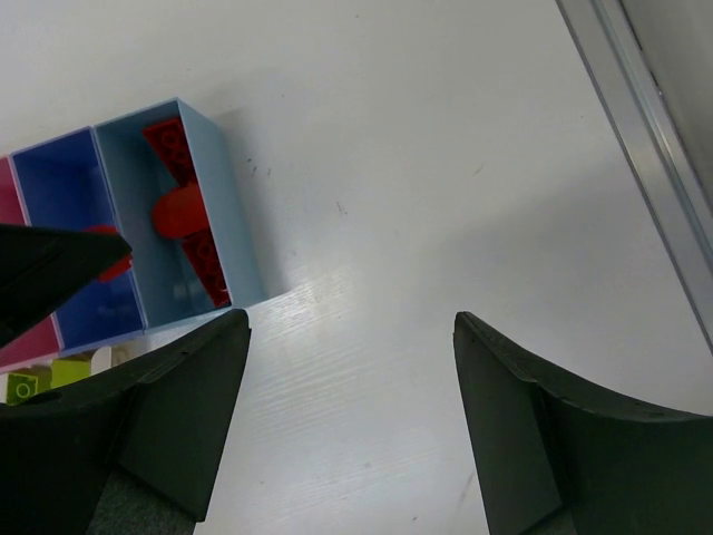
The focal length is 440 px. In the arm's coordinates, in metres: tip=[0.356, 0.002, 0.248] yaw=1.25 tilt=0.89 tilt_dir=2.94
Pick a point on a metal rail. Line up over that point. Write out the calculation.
Metal rail: pixel (640, 122)
Where the gripper would land: (400, 289)
Offset right in the image ≈ 0.198 m
Offset up in the image ≈ 0.141 m
Image right, in the arm's axes = (cos(yaw), sin(yaw)) = (cos(1.25), sin(1.25)) = (0.315, 0.949)
Image up, in the arm's axes = (-sin(yaw), cos(yaw)) = (-0.949, 0.315)
Move = offset right × image right + offset up × image up = 0.198 × (0.315, 0.949) + 0.141 × (-0.949, 0.315) = (-0.071, 0.232) m
Goal = tip + move = (0.356, 0.002) + (-0.071, 0.232) = (0.285, 0.234) m
Length of the move = √((-0.071)² + 0.232²) = 0.243 m
Lined up before moving (within 0.02 m)? 0.243 ≥ 0.02, so no
